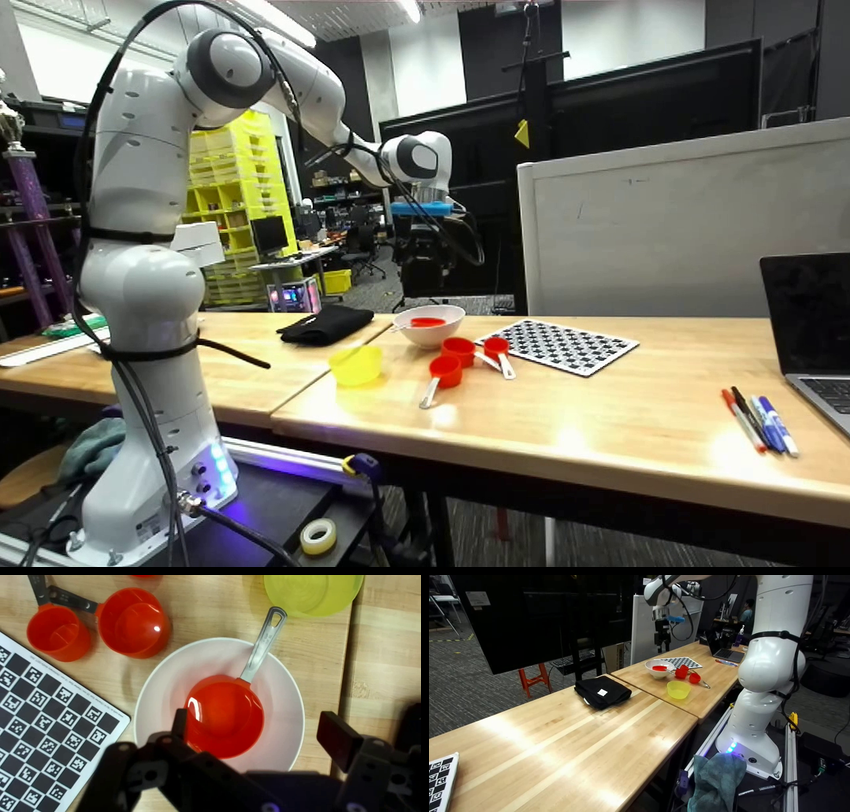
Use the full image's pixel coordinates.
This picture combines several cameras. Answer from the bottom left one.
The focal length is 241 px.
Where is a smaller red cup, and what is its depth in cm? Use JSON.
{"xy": [59, 634], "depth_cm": 28.5}
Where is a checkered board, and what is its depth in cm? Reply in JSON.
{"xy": [49, 739], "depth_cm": 29.1}
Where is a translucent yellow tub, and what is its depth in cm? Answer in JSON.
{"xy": [309, 591], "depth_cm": 32.8}
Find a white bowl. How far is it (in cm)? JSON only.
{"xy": [284, 706], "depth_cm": 26.9}
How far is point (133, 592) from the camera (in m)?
0.265
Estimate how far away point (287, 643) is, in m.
0.329
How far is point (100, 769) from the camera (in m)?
0.095
